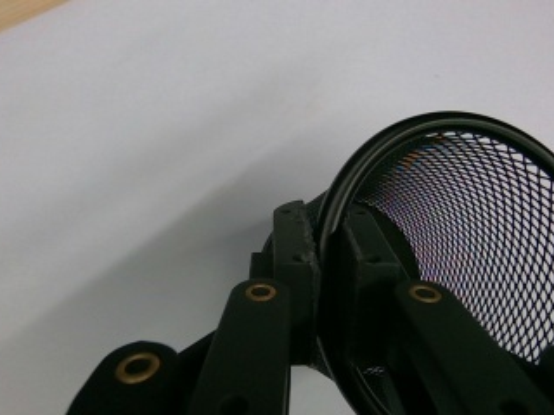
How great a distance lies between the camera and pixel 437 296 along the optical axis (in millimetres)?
70

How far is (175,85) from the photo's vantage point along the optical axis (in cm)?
23.2

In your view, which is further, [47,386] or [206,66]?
[206,66]

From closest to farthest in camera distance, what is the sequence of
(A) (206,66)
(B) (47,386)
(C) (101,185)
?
1. (B) (47,386)
2. (C) (101,185)
3. (A) (206,66)

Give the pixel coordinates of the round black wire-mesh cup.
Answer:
(480, 251)

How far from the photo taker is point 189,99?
23.0 centimetres

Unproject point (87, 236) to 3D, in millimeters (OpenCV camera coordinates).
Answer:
(-100, 15, 201)

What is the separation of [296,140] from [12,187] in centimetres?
15.9

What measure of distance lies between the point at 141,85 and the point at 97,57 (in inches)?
1.24

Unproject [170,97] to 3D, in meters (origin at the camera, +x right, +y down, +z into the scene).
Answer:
(-0.064, -0.067, 0.229)

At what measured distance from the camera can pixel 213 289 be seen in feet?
0.67

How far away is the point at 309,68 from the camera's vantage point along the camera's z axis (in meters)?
0.25

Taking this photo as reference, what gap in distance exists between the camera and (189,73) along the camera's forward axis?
0.771 ft

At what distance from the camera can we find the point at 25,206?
20.0cm

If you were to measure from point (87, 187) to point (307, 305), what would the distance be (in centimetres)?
17.2

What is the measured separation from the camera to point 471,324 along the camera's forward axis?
62 mm

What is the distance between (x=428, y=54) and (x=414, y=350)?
26.0cm

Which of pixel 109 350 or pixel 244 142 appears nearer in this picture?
pixel 109 350
